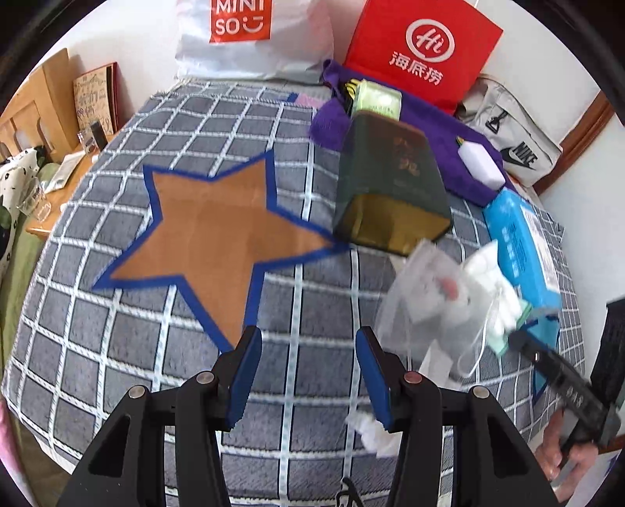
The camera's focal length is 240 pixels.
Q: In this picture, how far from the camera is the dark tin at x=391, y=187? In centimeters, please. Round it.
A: It's roughly 14 centimeters from the lens.
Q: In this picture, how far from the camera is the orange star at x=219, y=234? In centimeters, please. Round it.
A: It's roughly 17 centimeters from the lens.
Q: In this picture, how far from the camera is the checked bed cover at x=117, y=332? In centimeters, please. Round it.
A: It's roughly 12 centimeters from the lens.
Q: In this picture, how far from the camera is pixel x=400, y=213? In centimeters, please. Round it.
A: It's roughly 15 centimeters from the lens.
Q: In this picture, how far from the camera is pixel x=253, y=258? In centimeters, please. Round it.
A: It's roughly 16 centimeters from the lens.
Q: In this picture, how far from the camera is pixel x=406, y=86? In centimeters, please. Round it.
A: It's roughly 30 centimeters from the lens.
